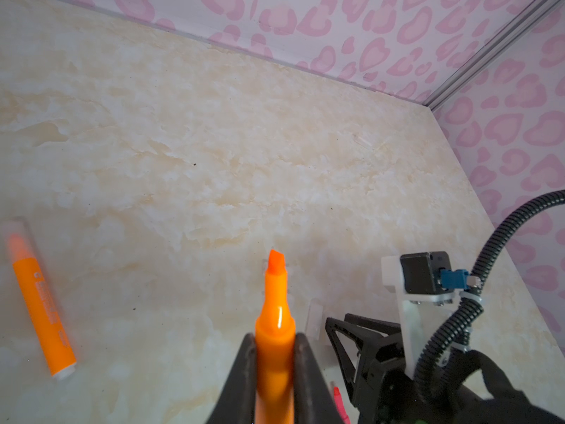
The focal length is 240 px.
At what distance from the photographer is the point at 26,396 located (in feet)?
0.568

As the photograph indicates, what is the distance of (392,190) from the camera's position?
1.562 ft

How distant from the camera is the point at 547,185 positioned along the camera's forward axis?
0.547 meters

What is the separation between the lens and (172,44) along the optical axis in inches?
15.11

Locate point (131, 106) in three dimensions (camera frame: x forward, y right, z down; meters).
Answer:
(0.307, -0.201, -0.132)

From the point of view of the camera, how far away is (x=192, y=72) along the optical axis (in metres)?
0.378

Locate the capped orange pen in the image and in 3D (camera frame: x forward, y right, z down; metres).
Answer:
(40, 301), at (0.188, -0.199, 0.069)

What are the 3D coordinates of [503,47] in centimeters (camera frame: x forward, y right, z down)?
(59.9, 54.1, -37.9)

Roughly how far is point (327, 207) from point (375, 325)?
0.175m

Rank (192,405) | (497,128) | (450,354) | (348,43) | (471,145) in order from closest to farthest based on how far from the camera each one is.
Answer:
(450,354) < (192,405) < (348,43) < (497,128) < (471,145)

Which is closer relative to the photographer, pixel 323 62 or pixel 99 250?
pixel 99 250

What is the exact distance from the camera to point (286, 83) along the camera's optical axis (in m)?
0.471

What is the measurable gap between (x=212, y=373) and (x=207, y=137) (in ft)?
0.896

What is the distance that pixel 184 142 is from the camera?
31.9 centimetres

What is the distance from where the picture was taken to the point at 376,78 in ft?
2.071

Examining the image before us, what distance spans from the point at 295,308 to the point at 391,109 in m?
0.549

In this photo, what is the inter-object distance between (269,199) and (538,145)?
651 mm

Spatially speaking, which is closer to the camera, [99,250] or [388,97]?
[99,250]
